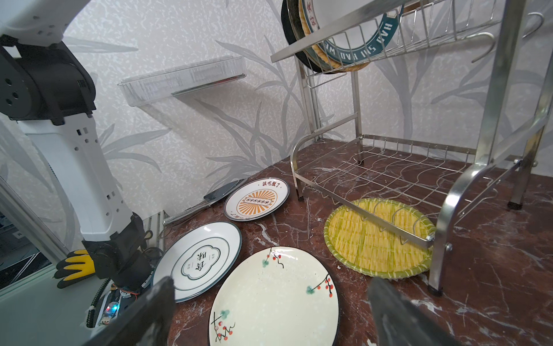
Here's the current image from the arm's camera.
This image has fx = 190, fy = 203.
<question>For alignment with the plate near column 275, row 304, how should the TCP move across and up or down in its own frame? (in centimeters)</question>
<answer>right 1.2 / down 21.9</answer>
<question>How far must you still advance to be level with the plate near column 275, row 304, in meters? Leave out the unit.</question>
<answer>0.125</answer>
